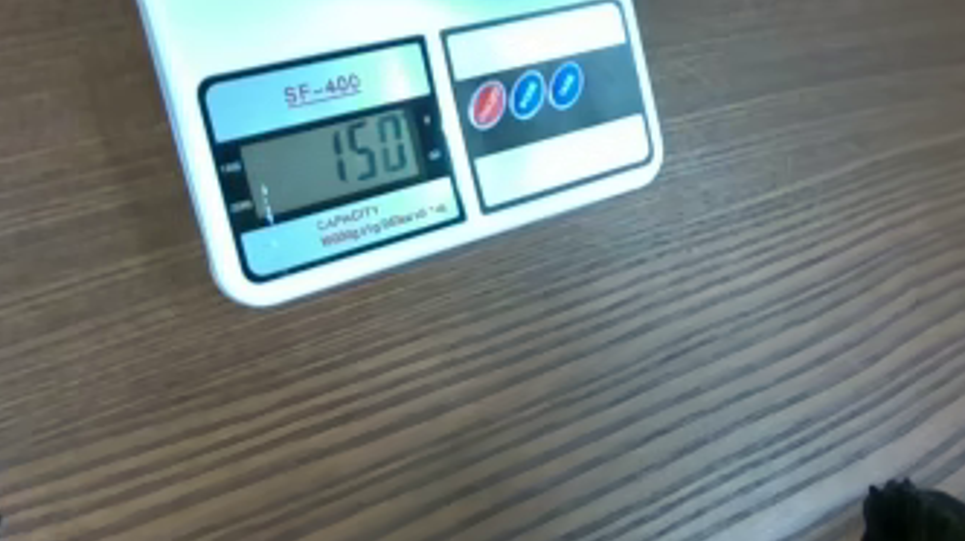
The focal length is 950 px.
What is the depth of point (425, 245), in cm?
27.1
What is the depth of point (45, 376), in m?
0.237
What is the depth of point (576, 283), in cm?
30.8
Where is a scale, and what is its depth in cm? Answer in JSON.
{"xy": [408, 79], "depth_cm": 27.0}
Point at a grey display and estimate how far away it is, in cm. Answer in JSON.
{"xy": [350, 158], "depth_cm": 26.2}
